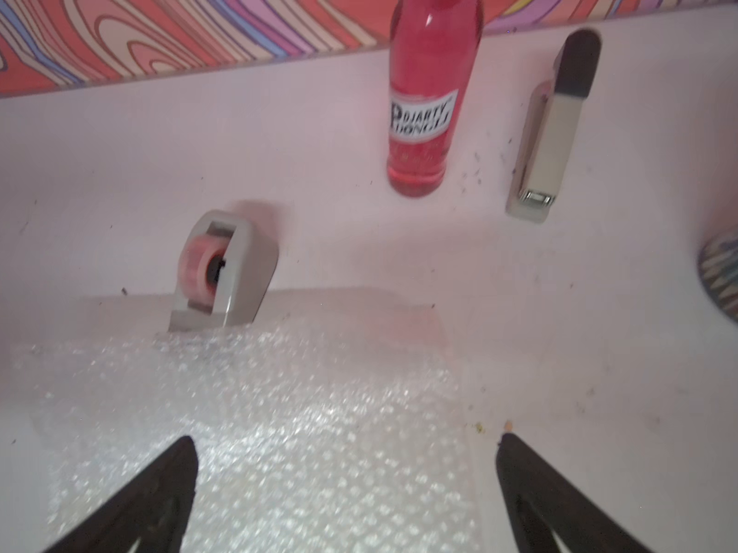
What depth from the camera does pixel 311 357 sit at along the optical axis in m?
0.251

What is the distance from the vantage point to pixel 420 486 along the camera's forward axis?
218 mm

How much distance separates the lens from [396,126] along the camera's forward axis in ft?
0.778

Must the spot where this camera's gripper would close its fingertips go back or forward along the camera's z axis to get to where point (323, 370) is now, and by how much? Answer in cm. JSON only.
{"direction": "forward", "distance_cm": 15.2}

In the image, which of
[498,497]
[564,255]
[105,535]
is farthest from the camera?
[564,255]

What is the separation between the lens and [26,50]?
0.375 m

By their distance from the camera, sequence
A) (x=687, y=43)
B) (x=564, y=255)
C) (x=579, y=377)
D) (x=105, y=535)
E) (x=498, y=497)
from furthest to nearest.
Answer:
1. (x=687, y=43)
2. (x=564, y=255)
3. (x=579, y=377)
4. (x=498, y=497)
5. (x=105, y=535)

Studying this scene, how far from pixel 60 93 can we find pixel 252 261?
0.402 metres

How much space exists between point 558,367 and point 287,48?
44.5cm

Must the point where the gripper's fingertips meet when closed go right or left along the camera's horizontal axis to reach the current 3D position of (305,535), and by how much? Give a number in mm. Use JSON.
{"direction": "left", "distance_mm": 39}

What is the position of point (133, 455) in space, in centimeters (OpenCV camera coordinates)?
(-18.3, 12.9, 22.9)

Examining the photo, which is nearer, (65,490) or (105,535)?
(105,535)

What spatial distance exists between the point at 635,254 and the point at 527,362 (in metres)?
0.131

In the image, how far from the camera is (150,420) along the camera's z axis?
0.781ft

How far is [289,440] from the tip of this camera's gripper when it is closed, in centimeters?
16.0

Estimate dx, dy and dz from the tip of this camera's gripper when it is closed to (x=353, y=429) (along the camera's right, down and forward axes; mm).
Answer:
(-8, 56, 137)

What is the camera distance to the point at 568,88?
268 millimetres

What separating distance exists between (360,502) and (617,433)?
0.185 meters

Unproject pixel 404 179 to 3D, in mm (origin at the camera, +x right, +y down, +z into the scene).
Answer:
(31, -81, 282)

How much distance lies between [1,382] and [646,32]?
28.59 inches

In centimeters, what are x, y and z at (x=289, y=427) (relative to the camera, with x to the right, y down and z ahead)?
(-6.1, 10.7, 23.3)

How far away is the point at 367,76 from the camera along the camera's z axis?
0.363 meters

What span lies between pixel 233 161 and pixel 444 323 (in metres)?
0.267

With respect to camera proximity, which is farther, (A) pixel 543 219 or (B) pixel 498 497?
(A) pixel 543 219

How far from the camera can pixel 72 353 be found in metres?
0.259

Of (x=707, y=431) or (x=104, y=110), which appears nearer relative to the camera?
(x=707, y=431)

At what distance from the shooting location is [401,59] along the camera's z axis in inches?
7.62
